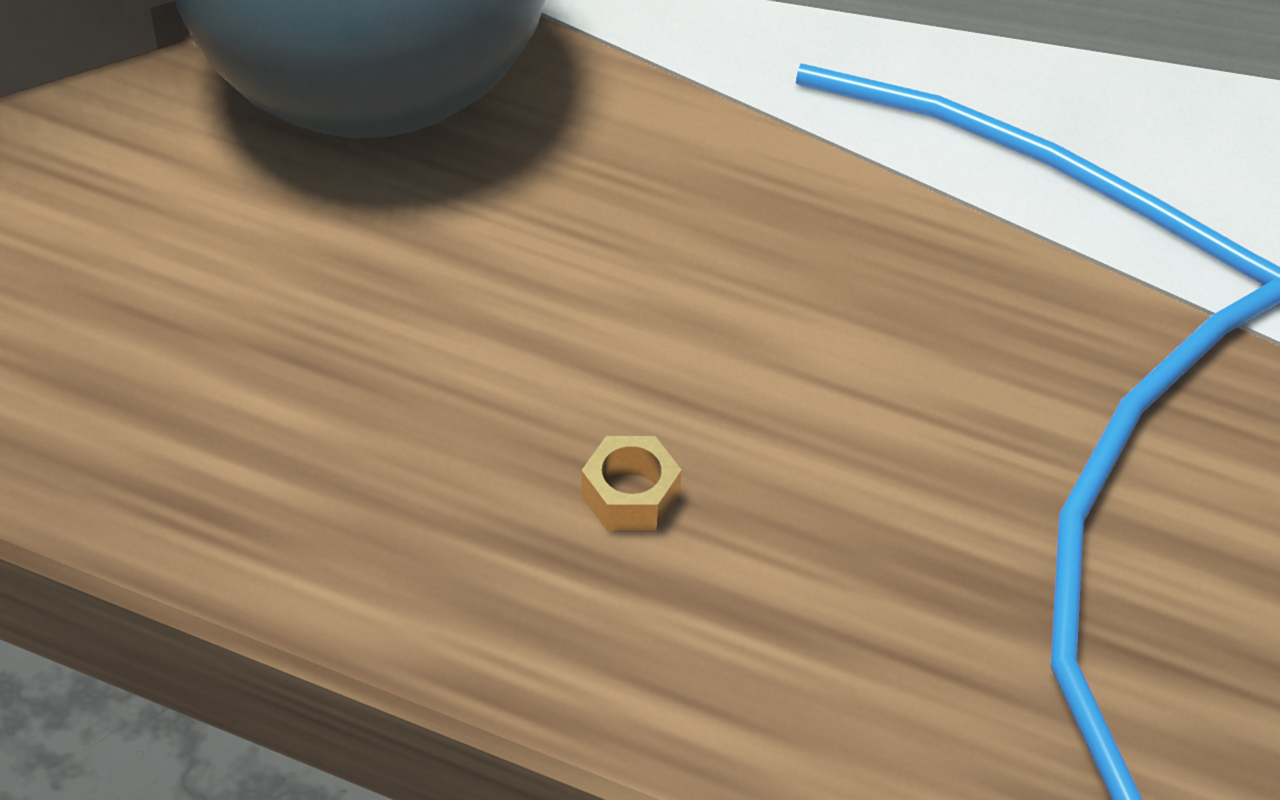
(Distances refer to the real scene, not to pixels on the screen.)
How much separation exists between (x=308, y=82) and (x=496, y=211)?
1.61 inches

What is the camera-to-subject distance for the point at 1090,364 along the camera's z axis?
35.8 cm

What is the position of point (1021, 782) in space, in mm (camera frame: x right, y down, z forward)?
(52, 53, 310)

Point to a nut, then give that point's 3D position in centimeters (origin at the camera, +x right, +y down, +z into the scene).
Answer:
(637,462), at (0.0, 0.9, 33.9)

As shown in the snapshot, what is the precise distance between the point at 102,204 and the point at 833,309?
0.122 m

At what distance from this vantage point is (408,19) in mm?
345

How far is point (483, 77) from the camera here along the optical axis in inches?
14.30

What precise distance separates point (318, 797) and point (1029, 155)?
0.797 m

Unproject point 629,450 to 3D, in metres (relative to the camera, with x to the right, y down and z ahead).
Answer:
(-0.002, 0.008, 0.337)

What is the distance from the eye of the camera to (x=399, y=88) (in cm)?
35.3

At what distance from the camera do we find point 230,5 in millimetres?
347

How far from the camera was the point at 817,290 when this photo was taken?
367mm

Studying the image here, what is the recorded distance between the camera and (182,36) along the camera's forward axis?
39.8 centimetres

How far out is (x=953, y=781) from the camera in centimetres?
30.9

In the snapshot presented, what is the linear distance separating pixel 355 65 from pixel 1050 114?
12.4cm

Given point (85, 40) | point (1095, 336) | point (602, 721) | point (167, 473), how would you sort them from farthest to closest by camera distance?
point (85, 40), point (1095, 336), point (167, 473), point (602, 721)

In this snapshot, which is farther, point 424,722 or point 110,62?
point 110,62

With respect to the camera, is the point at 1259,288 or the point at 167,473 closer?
the point at 167,473
